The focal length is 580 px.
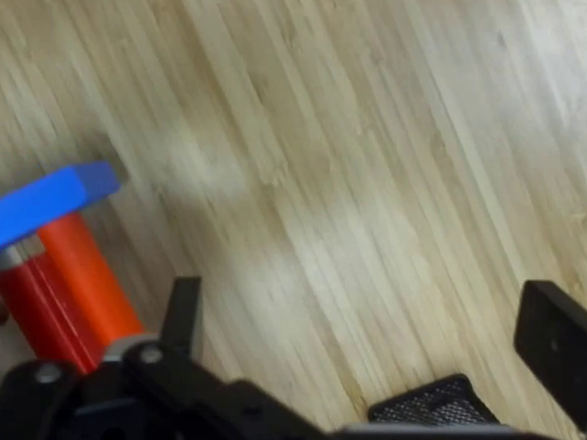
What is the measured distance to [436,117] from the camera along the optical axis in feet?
1.01

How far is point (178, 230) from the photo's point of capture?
0.31 m

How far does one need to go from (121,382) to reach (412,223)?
23.0 cm

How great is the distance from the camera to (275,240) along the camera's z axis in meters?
0.31

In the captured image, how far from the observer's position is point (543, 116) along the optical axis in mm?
313

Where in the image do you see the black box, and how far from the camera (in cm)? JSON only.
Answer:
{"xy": [432, 402], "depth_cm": 32.4}

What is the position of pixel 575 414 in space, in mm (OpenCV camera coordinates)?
(65, 45, 138)

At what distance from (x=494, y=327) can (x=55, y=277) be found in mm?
238

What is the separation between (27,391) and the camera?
9.8cm

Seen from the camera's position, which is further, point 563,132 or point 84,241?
point 563,132

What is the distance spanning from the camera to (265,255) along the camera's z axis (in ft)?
1.03

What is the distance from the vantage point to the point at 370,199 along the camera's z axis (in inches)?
12.31

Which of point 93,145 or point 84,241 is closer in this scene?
point 84,241

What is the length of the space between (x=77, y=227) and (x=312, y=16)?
0.515ft

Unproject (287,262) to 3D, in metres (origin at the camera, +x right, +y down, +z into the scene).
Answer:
(-0.004, 0.023, 0.315)

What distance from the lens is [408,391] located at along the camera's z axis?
32.6 cm

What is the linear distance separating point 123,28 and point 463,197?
0.20 metres
